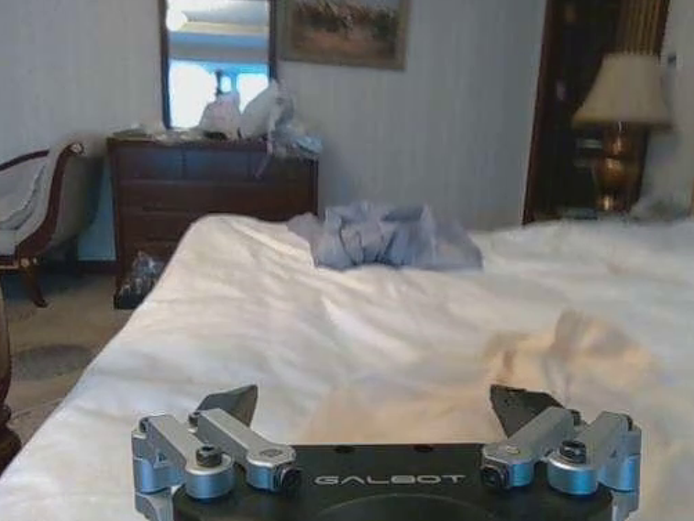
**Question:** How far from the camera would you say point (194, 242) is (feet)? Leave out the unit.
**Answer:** 4.6

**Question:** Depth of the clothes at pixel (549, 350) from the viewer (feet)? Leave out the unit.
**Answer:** 1.9

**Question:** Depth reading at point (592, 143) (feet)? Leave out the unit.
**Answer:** 11.8

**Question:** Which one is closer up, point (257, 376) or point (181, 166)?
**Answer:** point (257, 376)

